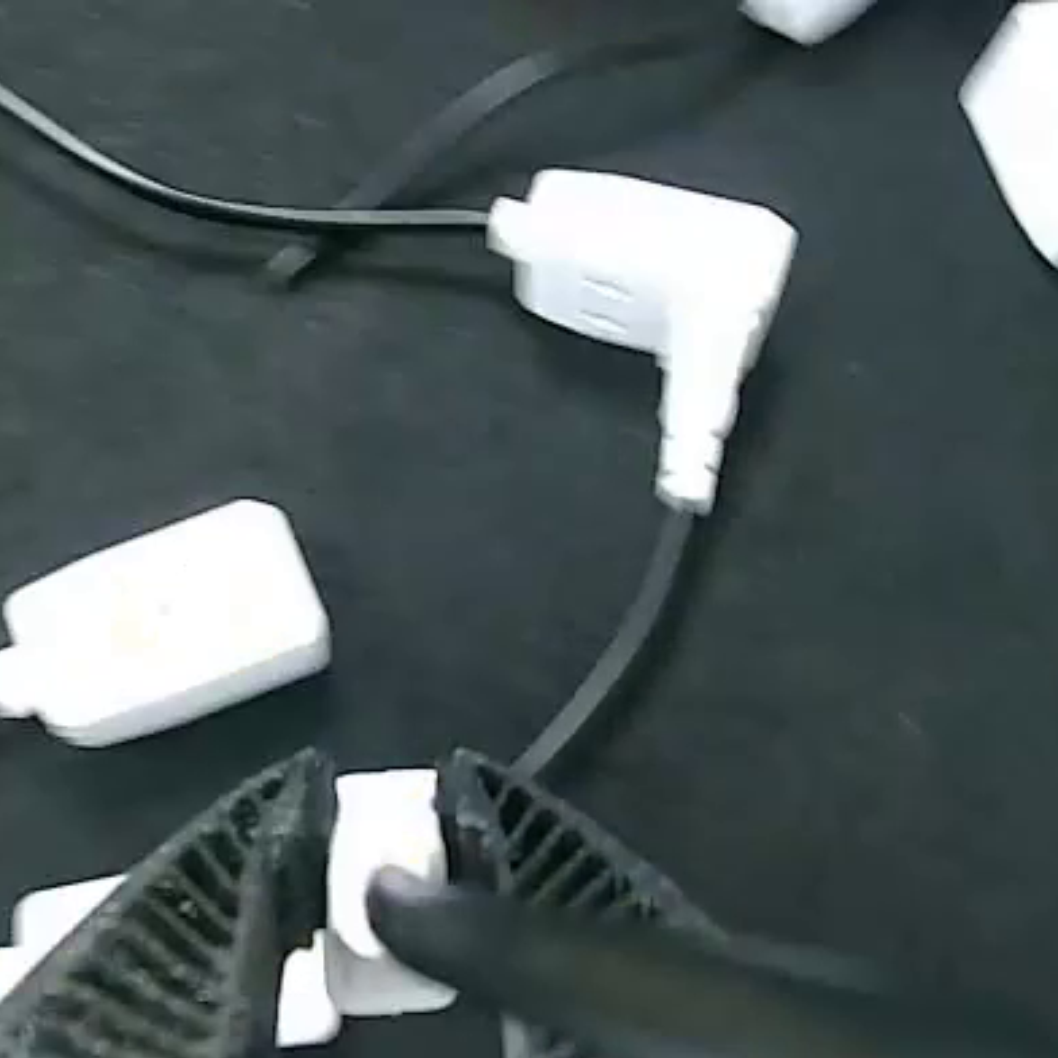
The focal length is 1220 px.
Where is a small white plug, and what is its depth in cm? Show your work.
Pixel: (192, 619)
Endpoints: (115, 546), (182, 723)
Apparent size = √((182 - 115)² + (723 - 546)²) = 189 px
Real size ≈ 3.4 cm
Depth = focal length × real size / apparent size = 1220 × 3.4 / 189 = 21.9 cm
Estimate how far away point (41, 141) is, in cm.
27.2
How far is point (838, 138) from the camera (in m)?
0.280
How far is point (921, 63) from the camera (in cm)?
28.9
